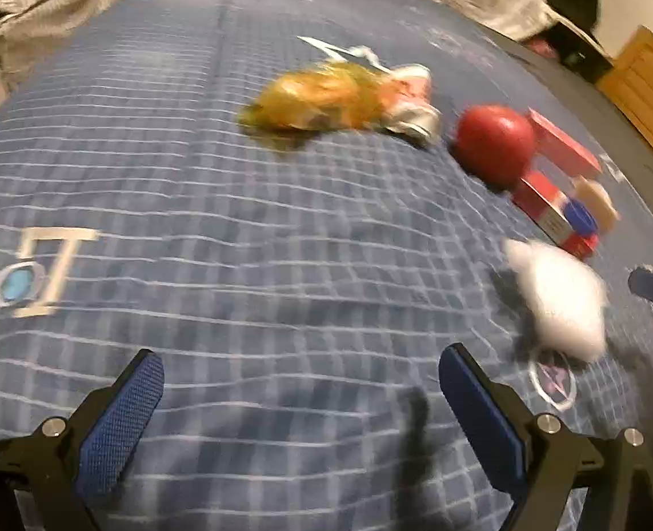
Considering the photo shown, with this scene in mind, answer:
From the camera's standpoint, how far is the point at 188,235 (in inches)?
6.13

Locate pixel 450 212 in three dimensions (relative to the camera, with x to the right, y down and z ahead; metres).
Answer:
(0.084, -0.035, 0.227)

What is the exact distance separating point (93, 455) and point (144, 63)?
0.985 feet

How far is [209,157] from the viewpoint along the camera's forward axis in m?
0.19

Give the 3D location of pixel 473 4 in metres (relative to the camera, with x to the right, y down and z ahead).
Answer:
(0.663, -1.126, 1.118)

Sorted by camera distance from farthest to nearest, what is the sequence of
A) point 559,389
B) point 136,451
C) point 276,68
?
point 276,68 → point 559,389 → point 136,451

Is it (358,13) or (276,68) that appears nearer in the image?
(276,68)

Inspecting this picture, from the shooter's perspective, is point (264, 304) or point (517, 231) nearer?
point (264, 304)

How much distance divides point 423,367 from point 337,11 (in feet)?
1.86

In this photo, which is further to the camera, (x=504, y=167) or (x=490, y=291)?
(x=504, y=167)

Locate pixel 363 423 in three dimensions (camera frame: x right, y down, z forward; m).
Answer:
(0.015, 0.062, 0.128)

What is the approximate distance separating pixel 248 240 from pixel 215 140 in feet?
0.27

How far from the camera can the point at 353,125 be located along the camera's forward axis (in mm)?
243

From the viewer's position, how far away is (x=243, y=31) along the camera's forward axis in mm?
322

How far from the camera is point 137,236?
0.14m

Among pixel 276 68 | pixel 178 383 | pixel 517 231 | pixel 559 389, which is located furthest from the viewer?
pixel 276 68

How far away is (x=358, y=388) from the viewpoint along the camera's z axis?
0.14 metres

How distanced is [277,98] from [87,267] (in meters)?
0.14

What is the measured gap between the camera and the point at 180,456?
0.323 feet

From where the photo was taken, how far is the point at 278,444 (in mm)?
114

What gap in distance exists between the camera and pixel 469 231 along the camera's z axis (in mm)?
221

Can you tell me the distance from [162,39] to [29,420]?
0.35 metres

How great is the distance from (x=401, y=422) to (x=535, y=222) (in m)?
0.22
